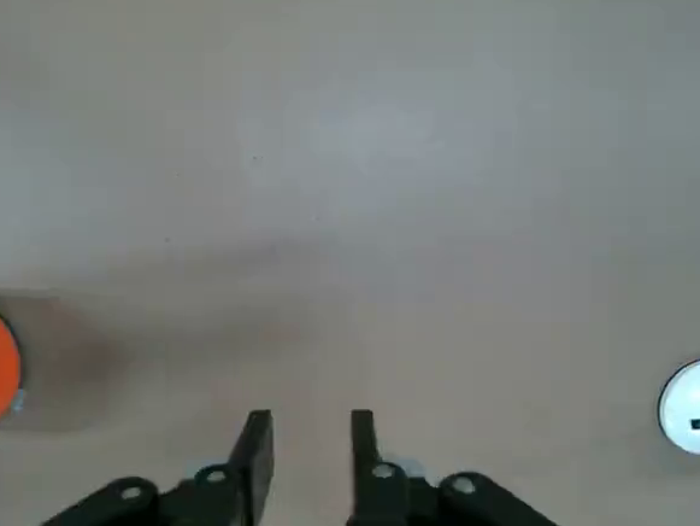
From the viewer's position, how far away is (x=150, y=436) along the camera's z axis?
596 mm

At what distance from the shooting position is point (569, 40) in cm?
55.0

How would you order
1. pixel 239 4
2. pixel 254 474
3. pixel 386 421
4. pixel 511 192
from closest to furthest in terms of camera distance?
pixel 254 474 < pixel 239 4 < pixel 511 192 < pixel 386 421

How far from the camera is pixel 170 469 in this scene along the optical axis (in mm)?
605

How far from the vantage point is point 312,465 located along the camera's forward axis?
2.022 feet

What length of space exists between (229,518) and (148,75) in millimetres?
547

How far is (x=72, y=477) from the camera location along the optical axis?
0.599 metres

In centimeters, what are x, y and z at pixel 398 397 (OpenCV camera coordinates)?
(6.3, 17.5, 60.8)

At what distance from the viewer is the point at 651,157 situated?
22.74 inches

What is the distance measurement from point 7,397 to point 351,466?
43.9cm

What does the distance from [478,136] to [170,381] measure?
488 mm

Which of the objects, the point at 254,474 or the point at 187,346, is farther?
the point at 187,346

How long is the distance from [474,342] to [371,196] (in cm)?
22.9

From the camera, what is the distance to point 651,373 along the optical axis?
0.623m

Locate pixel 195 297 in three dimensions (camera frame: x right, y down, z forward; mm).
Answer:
(-191, 43, 572)

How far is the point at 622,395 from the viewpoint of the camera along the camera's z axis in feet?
2.052

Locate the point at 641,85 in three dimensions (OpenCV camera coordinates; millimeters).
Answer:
(349, -213, 563)

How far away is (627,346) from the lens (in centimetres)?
61.5

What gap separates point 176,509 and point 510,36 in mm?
593

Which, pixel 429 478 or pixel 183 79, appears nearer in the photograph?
pixel 183 79

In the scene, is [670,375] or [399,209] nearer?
[399,209]

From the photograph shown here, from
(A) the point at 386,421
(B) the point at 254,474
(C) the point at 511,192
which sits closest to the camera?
(B) the point at 254,474

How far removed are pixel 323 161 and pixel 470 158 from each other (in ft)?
0.580
